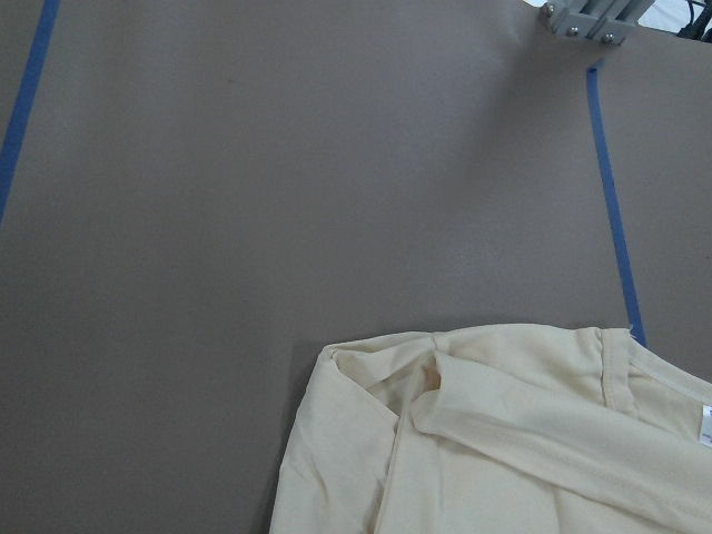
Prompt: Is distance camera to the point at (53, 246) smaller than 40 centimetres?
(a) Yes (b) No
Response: a

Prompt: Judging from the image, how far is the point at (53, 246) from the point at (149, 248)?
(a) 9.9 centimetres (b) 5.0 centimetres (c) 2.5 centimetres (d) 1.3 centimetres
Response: b

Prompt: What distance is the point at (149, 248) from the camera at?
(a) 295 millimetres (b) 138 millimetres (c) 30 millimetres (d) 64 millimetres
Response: a

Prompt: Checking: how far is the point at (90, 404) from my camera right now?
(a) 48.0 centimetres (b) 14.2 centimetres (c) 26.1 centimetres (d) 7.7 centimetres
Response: c

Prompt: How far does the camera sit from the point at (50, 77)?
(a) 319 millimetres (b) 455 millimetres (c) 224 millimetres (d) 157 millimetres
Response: a

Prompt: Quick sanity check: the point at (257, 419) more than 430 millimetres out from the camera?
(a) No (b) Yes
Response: a

